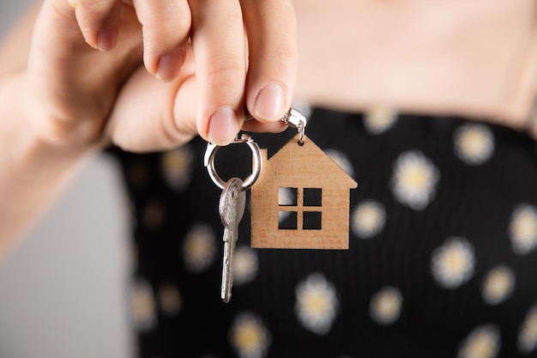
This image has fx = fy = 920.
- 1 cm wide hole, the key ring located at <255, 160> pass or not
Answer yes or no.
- No
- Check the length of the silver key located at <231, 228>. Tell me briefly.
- About 4.3 cm, I think.
